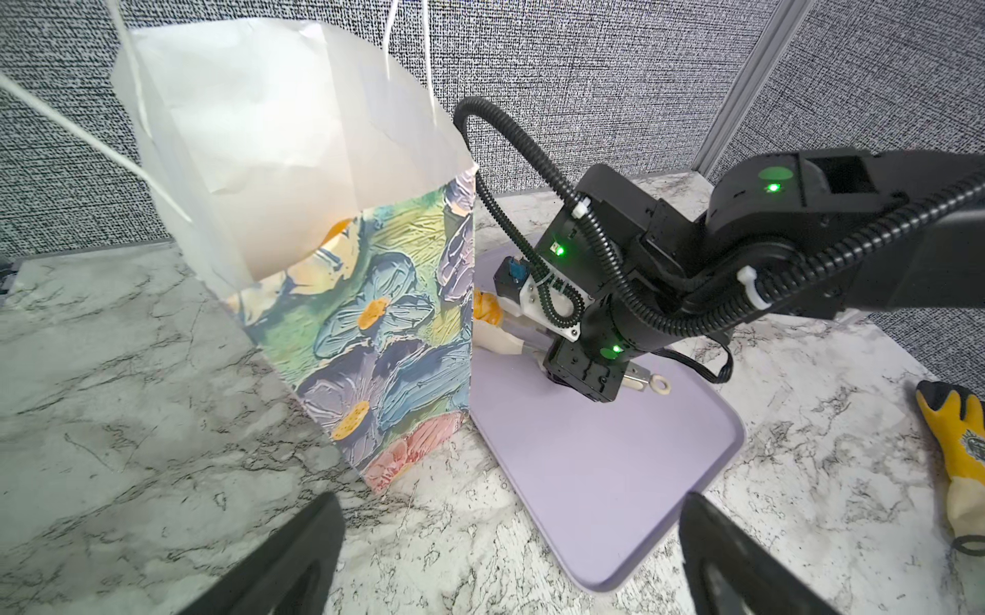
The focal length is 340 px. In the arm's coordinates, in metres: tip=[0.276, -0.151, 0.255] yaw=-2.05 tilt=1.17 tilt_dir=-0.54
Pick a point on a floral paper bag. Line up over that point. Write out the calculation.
Floral paper bag: pixel (360, 321)
Where the gripper would land: (460, 588)
Error right in the image ≈ -0.065 m
Error up in the image ≈ 0.084 m
Image right, in the arm's axes = (cos(yaw), sin(yaw)) = (cos(-2.05), sin(-2.05)) = (-0.461, -0.887)
Image up, in the arm's axes = (-sin(yaw), cos(yaw)) = (0.887, -0.461)
Move = error right × image right + error up × image up = -0.065 × (-0.461, -0.887) + 0.084 × (0.887, -0.461) = (0.104, 0.019) m
Target = tip + move = (0.276, -0.151) + (0.104, 0.019) = (0.380, -0.132) m
Length of the move = √(0.104² + 0.019²) = 0.106 m
Lined up to begin with (within 0.02 m)? 0.106 ≥ 0.02, so no
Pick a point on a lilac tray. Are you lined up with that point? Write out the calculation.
Lilac tray: pixel (603, 466)
Where the gripper would land: (460, 588)
Error right in the image ≈ 0.139 m
Error up in the image ≈ 0.094 m
Image right, in the arm's axes = (cos(yaw), sin(yaw)) = (cos(-2.05), sin(-2.05)) = (-0.461, -0.887)
Image up, in the arm's axes = (-sin(yaw), cos(yaw)) = (0.887, -0.461)
Move = error right × image right + error up × image up = 0.139 × (-0.461, -0.887) + 0.094 × (0.887, -0.461) = (0.019, -0.167) m
Target = tip + move = (0.276, -0.151) + (0.019, -0.167) = (0.295, -0.318) m
Length of the move = √(0.019² + (-0.167)²) = 0.168 m
Lined up (within 0.02 m)? 0.168 ≥ 0.02, so no
